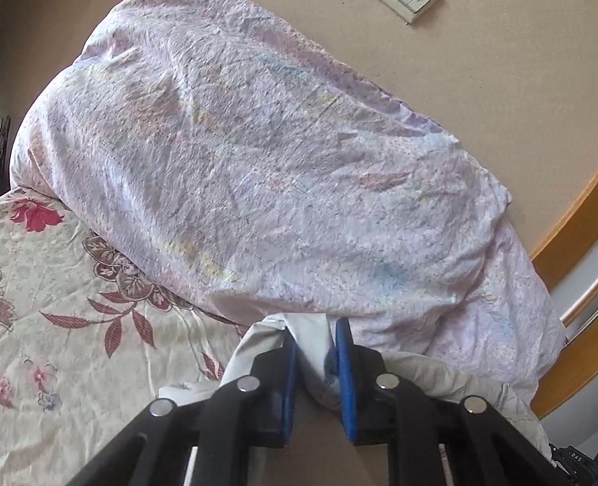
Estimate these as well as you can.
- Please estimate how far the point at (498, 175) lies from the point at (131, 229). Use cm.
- Approximately 54.7 cm.
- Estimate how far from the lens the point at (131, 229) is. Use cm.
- Maybe 24.2 cm.
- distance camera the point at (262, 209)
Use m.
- 0.282 m or so.
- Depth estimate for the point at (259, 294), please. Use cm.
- About 26.4 cm from the camera.
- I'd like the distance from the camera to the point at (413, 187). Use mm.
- It's about 300 mm away.
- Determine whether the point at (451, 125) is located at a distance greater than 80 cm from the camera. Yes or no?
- No
